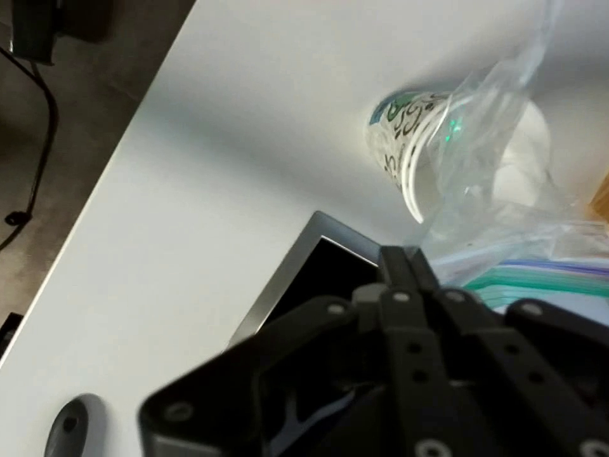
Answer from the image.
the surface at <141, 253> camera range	36.4 cm
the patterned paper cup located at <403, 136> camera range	27.4 cm
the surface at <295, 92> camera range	34.0 cm
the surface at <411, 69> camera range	35.2 cm
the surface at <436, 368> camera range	9.1 cm
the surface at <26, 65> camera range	96.8 cm
